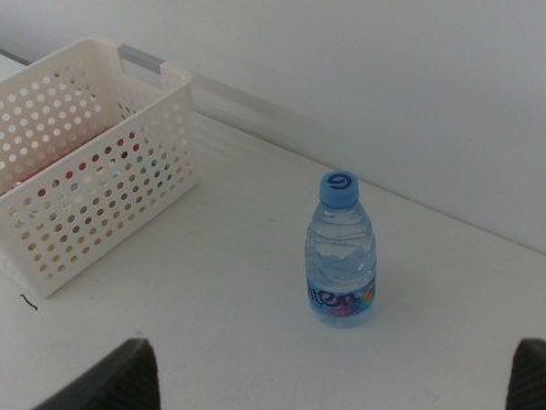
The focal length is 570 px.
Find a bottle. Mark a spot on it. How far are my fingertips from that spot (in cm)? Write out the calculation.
Where the fingertips would meet: at (333, 381), depth ≈ 11.9 cm
Bottle: at (340, 247), depth ≈ 46.6 cm
Ahead = object depth − fingertip depth = 46.6 − 11.9 = 34.7 cm
Right of the fingertips ≈ 2.5 cm
Down from the fingertips ≈ -1.6 cm
Total distance = √(ahead² + right² + down²) = √(34.7² + 2.5² + (-1.6)²) = 34.8 cm
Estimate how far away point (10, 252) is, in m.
0.521
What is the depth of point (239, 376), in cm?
51.9
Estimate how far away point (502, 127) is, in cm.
55.5
